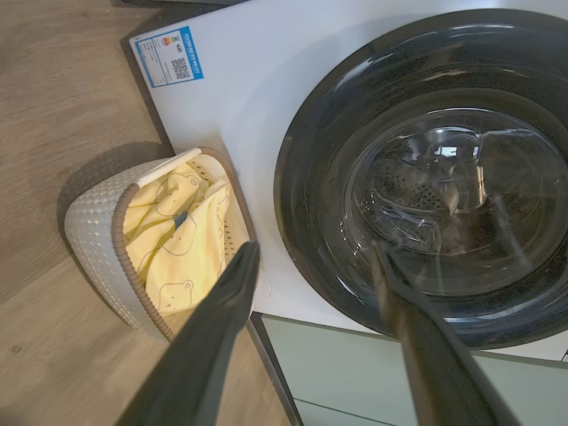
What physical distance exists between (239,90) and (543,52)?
0.36 metres

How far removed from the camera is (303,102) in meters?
0.36

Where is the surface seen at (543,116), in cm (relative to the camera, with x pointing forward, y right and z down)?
(27.2, 27.6, -10.3)

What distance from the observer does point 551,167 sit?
302 millimetres

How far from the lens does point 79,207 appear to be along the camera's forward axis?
382 millimetres

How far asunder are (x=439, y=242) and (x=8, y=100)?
0.61 meters

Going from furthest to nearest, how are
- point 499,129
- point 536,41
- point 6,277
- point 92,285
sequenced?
point 92,285, point 6,277, point 499,129, point 536,41

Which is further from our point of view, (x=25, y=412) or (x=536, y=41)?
(x=25, y=412)

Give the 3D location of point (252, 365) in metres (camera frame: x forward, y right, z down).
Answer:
(0.848, -0.089, 0.437)

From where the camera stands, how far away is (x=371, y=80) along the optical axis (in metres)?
0.31

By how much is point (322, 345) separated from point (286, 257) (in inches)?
10.57

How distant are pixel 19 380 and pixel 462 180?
2.037 feet

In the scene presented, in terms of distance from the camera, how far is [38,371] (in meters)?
0.39

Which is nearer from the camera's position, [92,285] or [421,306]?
[421,306]

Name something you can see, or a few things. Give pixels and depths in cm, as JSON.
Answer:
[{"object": "door", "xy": [471, 177], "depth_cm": 36.2}]

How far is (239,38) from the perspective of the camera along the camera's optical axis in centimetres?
38.1

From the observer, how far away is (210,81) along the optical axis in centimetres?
43.3

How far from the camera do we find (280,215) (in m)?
0.46
